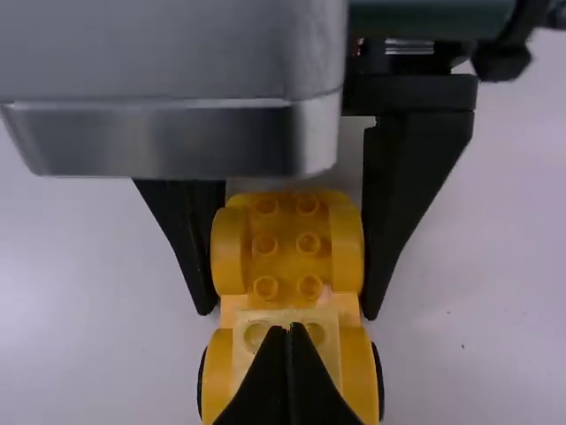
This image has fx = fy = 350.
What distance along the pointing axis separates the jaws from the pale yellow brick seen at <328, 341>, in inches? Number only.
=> 0.3
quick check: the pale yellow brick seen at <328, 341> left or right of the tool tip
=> right
